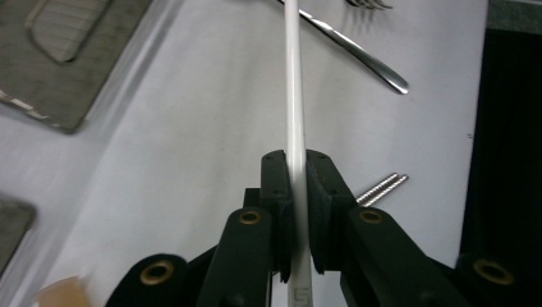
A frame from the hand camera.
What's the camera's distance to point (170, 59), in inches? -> 8.0 in
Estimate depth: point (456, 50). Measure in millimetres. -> 184 mm
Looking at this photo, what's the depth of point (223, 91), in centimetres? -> 19.0 cm
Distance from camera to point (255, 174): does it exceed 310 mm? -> no
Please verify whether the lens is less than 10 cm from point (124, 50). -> no
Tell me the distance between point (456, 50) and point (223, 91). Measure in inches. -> 6.3 in
